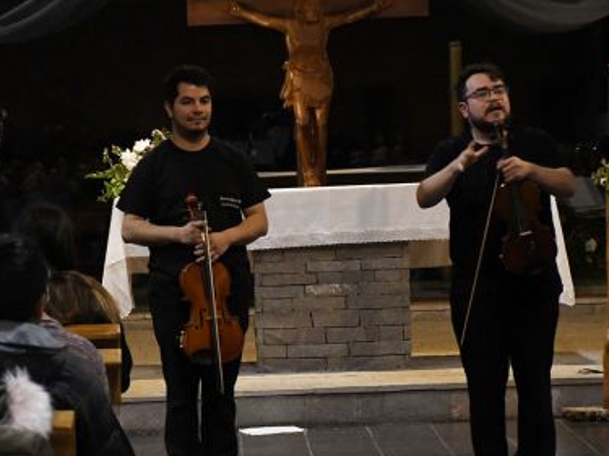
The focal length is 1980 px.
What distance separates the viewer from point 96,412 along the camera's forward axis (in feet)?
15.8

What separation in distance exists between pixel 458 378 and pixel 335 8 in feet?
10.8

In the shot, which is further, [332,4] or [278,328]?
[332,4]

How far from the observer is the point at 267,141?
44.4 feet

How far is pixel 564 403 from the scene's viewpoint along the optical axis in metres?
9.63

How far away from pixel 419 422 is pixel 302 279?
111 centimetres

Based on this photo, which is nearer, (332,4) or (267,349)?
(267,349)

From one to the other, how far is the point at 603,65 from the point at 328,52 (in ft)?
6.09

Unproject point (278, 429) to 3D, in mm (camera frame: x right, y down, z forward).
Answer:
(-121, 952, 9350)

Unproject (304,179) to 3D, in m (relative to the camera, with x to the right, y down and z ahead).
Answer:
(0.00, -0.29, 11.94)

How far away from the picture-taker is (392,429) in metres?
9.32

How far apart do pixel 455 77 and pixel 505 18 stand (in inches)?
20.4

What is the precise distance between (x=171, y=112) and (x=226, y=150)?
10.9 inches

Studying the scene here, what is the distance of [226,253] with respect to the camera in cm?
725

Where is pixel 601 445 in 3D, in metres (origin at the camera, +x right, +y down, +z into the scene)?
(1.28, 0.94, 8.64)

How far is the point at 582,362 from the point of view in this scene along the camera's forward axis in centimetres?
1046

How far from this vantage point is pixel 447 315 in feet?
42.8

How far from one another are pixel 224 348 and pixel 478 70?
1362mm

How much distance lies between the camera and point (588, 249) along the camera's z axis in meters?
12.4

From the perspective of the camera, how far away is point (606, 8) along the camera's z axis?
13.6 metres
